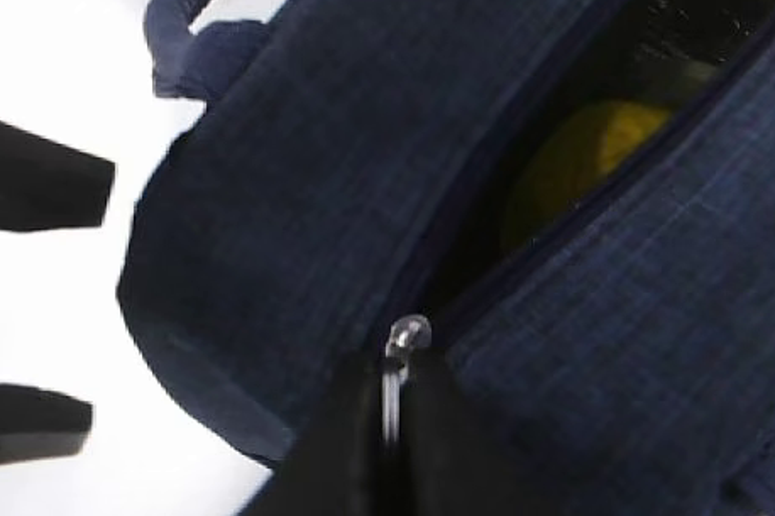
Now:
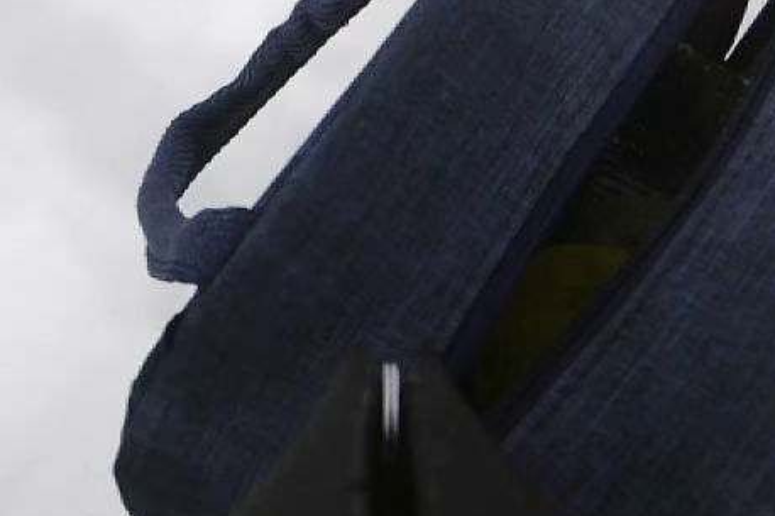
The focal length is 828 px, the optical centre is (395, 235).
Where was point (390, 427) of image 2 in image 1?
on the gripper
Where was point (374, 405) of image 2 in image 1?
on the gripper
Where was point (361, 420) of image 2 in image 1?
on the gripper
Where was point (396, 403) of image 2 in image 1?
on the gripper
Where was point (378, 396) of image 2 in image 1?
on the gripper
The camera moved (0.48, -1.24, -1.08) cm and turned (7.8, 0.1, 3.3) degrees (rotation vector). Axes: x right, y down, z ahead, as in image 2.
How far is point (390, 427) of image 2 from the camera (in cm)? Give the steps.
Same point in image 1: it moves with the camera, so can't triangulate
Depth by eye ≈ 10.2 cm
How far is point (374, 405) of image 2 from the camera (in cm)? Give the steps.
Same point in image 1: it moves with the camera, so can't triangulate
Depth by eye ≈ 9.9 cm
